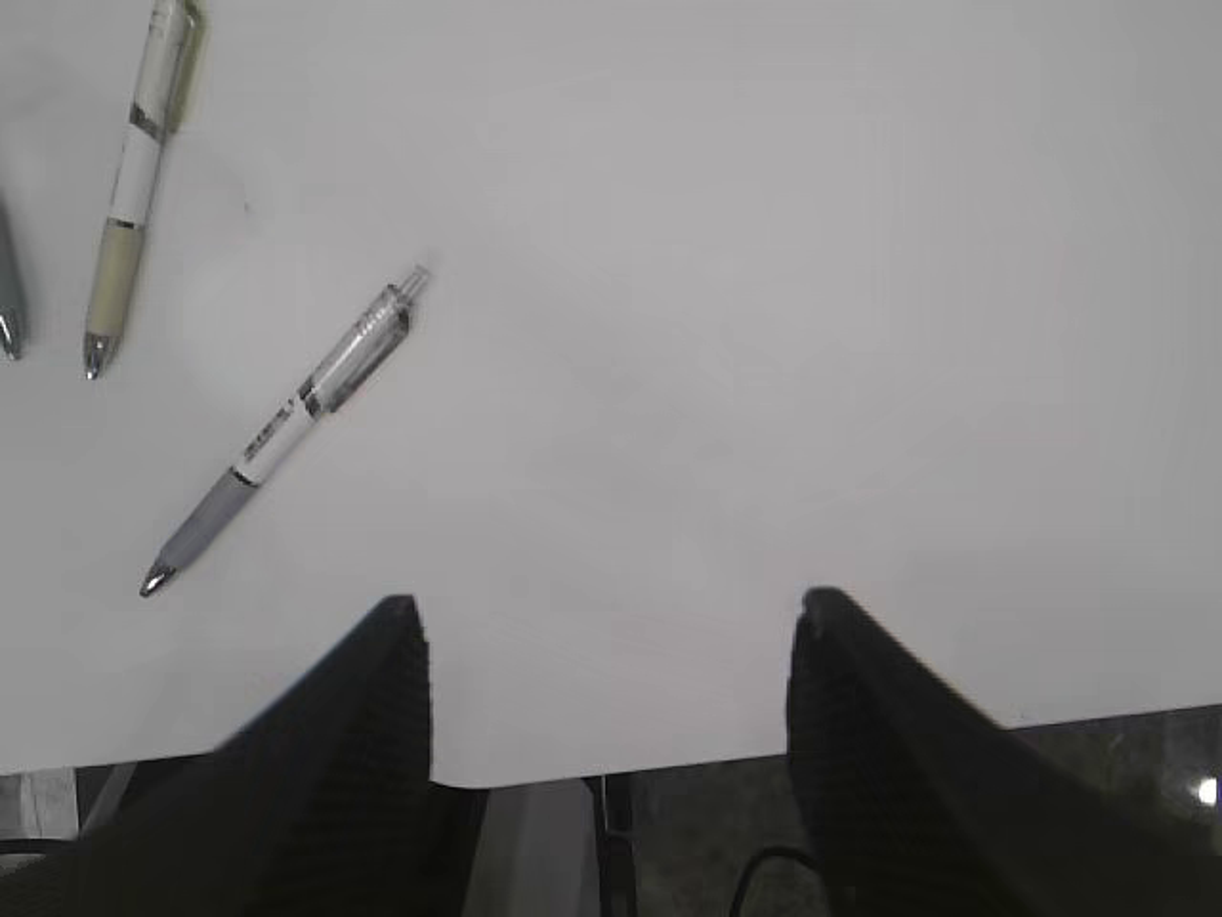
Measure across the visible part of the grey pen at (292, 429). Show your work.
True span: about 15.0 cm
Opposite edges: (146, 596), (429, 273)
Span in the image = sqrt((429 - 146)^2 + (596 - 273)^2) = 429 px
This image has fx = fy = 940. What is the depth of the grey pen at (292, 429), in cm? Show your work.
Depth = focal length * true span / span in the image = 940 * 15.0 / 429 = 32.9 cm
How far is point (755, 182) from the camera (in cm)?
33.7
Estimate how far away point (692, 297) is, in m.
0.338
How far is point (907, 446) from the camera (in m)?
0.342
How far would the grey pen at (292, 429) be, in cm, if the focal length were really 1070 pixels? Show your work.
Depth = focal length * true span / span in the image = 1070 * 15.0 / 429 = 37.4 cm
